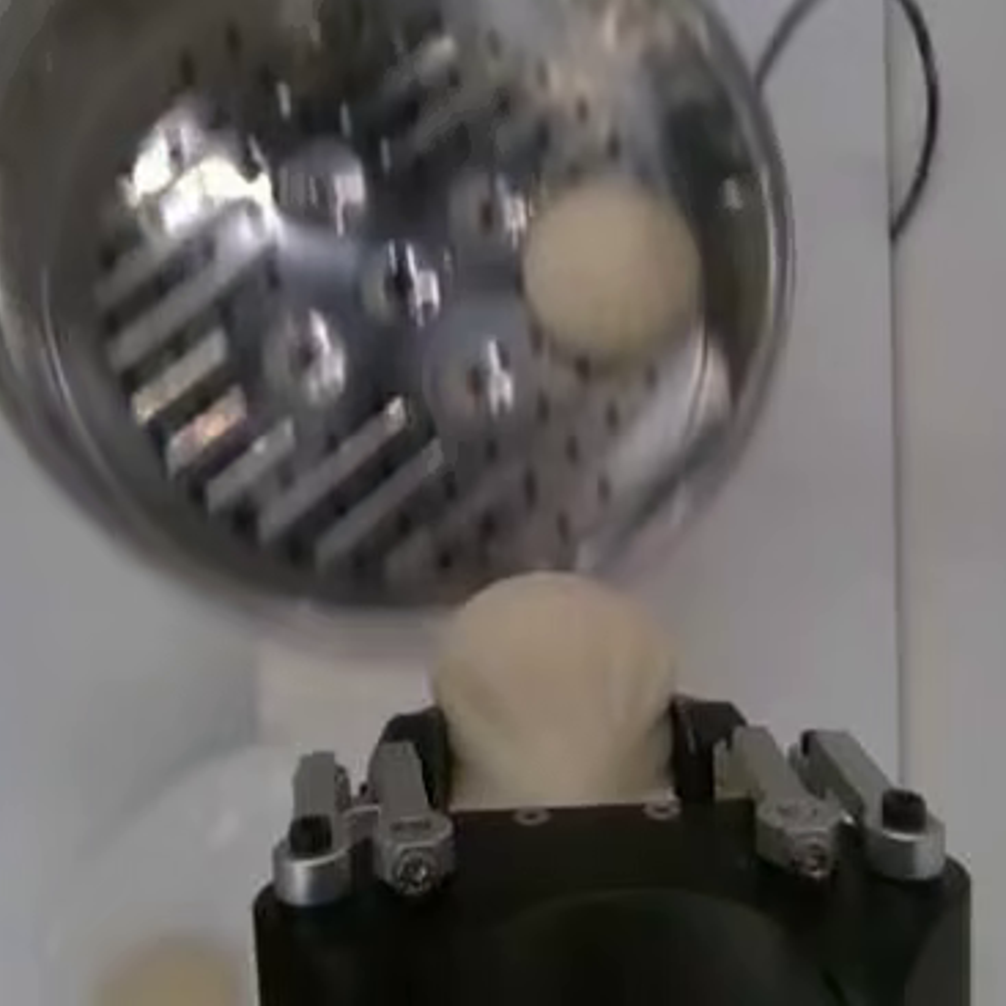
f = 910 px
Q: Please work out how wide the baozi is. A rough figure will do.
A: 3 inches.
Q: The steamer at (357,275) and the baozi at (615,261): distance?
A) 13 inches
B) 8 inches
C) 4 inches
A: C
